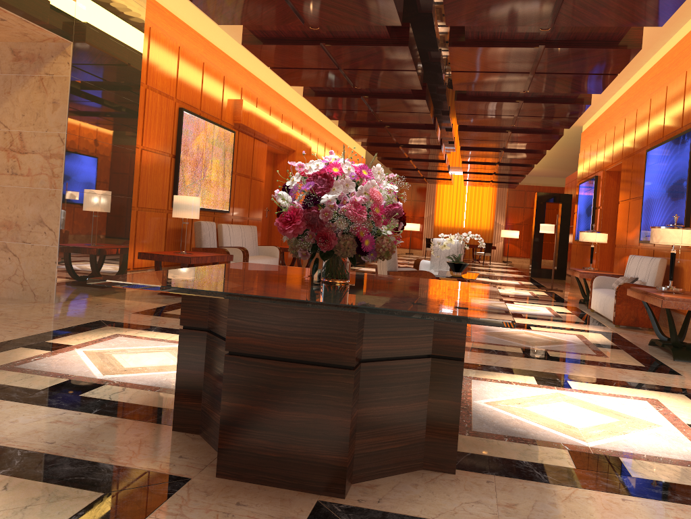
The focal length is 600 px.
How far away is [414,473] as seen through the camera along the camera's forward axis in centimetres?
253

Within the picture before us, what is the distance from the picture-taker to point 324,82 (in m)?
9.44

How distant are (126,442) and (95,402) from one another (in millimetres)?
632

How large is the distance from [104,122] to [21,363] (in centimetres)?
381

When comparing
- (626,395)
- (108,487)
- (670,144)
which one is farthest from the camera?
(670,144)

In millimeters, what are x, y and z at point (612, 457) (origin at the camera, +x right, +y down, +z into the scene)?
(1298, 1076, 2908)

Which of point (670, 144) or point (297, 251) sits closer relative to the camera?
point (297, 251)

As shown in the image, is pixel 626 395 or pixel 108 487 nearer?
pixel 108 487

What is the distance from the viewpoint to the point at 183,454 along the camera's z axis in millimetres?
2547

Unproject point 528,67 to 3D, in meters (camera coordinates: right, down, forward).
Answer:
(2.39, -2.19, 7.81)

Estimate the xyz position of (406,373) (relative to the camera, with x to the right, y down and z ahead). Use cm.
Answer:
(26, 58, 250)

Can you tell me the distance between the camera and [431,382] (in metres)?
2.57

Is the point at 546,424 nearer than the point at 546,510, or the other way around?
the point at 546,510

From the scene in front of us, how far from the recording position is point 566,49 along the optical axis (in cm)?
697

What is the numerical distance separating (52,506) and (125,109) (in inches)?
238

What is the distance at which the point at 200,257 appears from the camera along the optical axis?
24.1 feet

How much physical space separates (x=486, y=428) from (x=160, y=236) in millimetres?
6311

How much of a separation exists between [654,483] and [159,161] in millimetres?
7189

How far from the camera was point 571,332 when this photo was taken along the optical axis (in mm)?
6956

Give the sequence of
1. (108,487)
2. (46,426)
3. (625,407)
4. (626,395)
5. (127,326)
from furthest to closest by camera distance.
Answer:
(127,326) → (626,395) → (625,407) → (46,426) → (108,487)

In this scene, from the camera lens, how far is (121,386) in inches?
137

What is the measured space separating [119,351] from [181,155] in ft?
16.1

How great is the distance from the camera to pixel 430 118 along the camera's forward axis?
38.4ft
